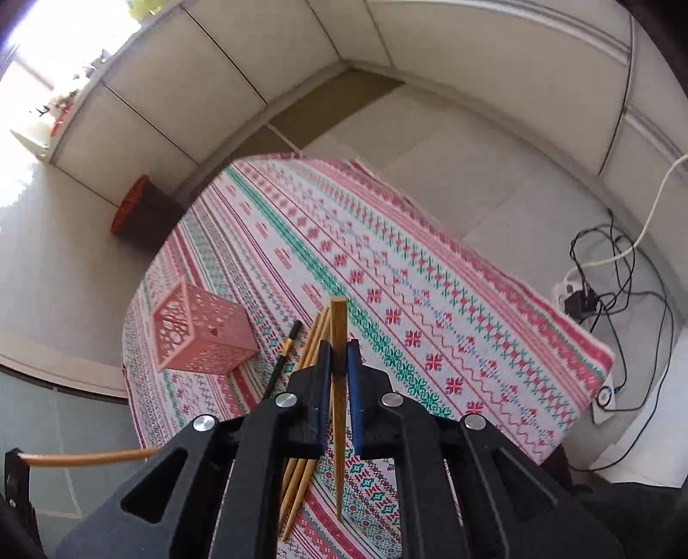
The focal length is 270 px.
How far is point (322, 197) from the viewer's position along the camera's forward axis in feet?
1.09

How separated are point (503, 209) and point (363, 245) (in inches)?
16.00

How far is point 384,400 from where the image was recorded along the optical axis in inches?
3.04

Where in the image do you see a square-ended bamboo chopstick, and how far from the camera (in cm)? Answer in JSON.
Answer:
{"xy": [338, 327], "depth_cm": 11.2}

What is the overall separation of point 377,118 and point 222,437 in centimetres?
90.9

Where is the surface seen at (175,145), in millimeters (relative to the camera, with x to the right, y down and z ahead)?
(-690, -585, 842)

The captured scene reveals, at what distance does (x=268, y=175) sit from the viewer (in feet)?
1.35

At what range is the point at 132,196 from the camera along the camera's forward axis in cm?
82.2

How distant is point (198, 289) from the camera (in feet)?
0.84

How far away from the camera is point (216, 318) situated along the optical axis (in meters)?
0.26

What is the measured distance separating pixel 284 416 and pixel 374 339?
7.05 inches

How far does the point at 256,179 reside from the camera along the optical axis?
0.42 meters

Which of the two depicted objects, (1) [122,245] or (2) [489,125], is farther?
(1) [122,245]

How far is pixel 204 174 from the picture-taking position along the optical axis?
3.400 feet

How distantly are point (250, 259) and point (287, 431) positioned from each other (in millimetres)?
311

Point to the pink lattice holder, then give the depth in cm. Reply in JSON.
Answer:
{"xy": [201, 339], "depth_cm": 21.4}

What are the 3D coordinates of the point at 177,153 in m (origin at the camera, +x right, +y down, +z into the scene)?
(-0.695, -0.560, 0.879)

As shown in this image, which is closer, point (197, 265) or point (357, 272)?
point (357, 272)

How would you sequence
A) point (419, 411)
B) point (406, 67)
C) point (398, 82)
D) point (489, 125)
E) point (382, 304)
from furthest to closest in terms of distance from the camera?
1. point (398, 82)
2. point (406, 67)
3. point (489, 125)
4. point (382, 304)
5. point (419, 411)
